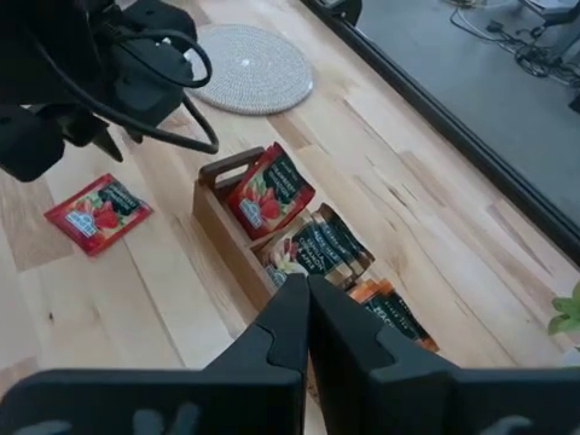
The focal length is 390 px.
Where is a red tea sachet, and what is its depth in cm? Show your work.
Pixel: (102, 212)
Edges: (68, 236), (128, 191)
Apparent size = sqrt((128 - 68)^2 + (236 - 191)^2) = 75 px
Real size: about 7.0 cm
Distance = focal length * real size / apparent size = 390 * 7.0 / 75 = 36.4 cm
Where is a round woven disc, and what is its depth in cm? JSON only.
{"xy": [260, 83], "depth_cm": 52.6}
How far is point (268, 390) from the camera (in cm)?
3.6
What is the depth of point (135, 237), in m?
0.368
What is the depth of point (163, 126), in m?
0.457
